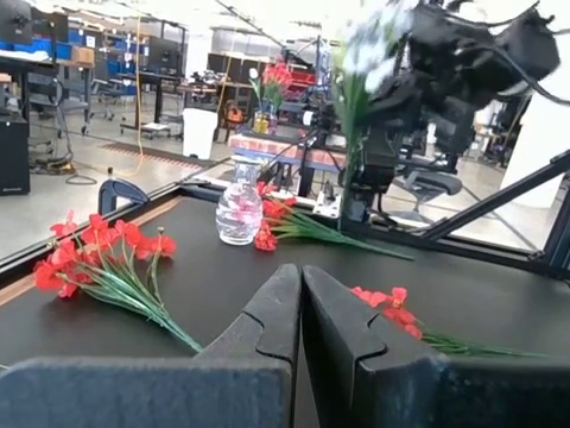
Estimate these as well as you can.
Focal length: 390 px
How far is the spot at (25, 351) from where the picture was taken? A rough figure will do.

13 inches

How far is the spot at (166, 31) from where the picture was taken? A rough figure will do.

186 inches

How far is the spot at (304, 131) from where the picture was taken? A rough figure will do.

78 inches

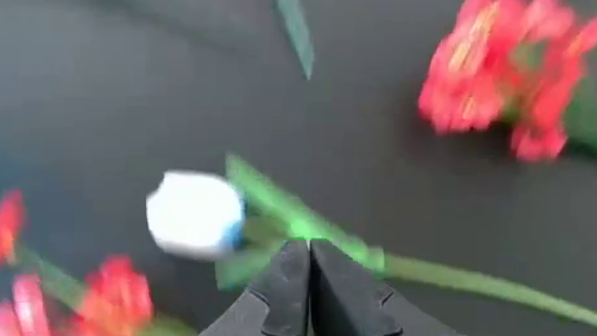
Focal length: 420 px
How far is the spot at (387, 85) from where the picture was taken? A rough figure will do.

12 inches

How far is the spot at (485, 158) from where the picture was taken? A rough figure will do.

12 inches

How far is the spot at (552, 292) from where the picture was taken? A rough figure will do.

11 inches

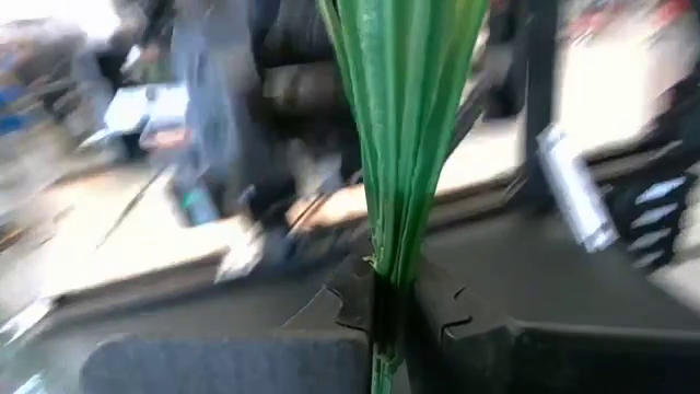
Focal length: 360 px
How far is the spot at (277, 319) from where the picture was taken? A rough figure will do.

16 inches

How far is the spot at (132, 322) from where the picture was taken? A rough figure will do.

18 inches

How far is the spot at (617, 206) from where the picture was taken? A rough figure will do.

20 inches

